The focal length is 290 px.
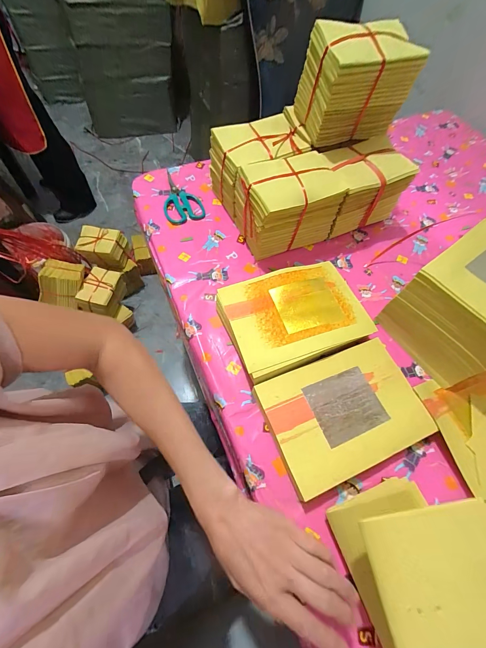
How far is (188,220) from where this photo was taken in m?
0.611

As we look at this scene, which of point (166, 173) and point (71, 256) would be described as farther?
point (71, 256)

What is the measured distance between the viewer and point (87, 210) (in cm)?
166.5

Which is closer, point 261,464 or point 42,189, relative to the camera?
point 261,464

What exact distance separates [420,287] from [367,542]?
34.1 centimetres

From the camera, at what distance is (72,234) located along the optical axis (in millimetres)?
1552

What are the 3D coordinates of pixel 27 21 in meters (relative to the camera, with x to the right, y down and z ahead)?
(-1.252, -1.755, 1.682)

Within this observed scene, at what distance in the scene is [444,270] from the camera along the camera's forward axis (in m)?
0.418

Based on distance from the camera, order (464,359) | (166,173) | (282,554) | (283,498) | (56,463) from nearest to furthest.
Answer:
(56,463) < (282,554) < (283,498) < (464,359) < (166,173)

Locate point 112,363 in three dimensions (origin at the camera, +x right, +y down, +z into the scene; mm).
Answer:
(-141, 43, 315)

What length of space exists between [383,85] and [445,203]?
0.346m

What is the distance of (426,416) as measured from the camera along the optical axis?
0.423 meters

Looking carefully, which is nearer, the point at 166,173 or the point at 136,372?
the point at 136,372

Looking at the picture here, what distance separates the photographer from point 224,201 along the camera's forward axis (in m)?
0.619

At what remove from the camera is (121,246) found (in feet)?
3.976

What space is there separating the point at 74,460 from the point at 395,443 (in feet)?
1.283

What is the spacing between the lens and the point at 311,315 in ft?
1.553

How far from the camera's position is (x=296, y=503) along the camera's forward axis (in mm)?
391

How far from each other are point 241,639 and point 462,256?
949 mm

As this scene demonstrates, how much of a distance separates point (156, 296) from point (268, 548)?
121.0 cm

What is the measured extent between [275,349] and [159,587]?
0.381m

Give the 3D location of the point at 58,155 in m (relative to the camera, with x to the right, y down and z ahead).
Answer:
(-0.971, -0.890, 1.526)

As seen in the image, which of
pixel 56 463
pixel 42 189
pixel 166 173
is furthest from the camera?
pixel 42 189
